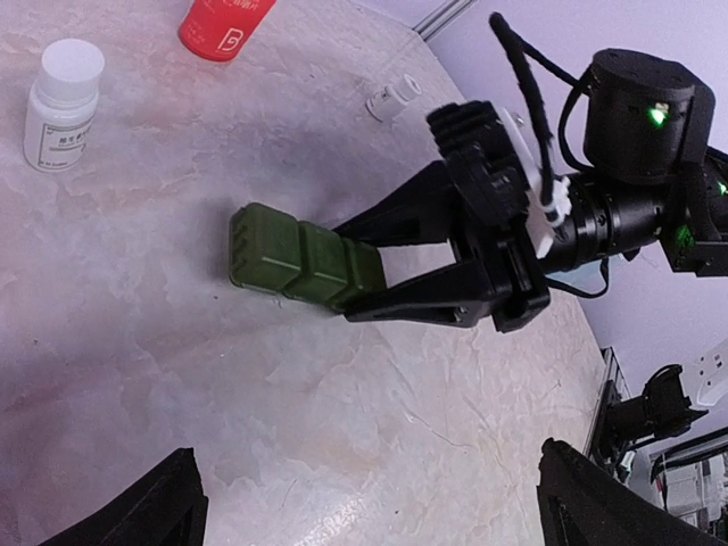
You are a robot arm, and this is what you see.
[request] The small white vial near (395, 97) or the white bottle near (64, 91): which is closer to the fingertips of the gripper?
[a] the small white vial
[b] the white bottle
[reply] b
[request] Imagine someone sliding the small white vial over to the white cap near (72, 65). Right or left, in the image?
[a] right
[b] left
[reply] b
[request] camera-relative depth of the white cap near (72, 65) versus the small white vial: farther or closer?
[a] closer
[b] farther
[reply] a
